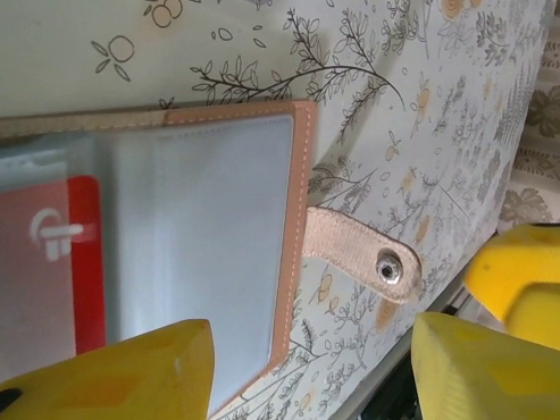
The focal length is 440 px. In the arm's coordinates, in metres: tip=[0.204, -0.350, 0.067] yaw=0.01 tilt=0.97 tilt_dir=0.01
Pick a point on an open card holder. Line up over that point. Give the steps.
Open card holder: pixel (210, 209)
Spot straight below the gripper: (188, 274)
Error right in the picture ≈ 0.009 m
Error up in the picture ≈ 0.015 m
Picture right, in the arm's axes = (cos(yaw), sin(yaw)) = (cos(0.01), sin(0.01)) = (1.000, 0.010)
Picture up, in the arm's axes = (-sin(yaw), cos(yaw)) = (-0.010, 1.000)
Move = error right × picture right + error up × picture up = 0.009 × (1.000, 0.010) + 0.015 × (-0.010, 1.000) = (0.009, 0.015) m
New position = tip + move = (0.204, -0.350) + (0.009, 0.015) = (0.213, -0.335) m
Length of the move = √(0.009² + 0.015²) = 0.017 m
Already lined up (within 0.02 m)? 0.017 < 0.02, so yes
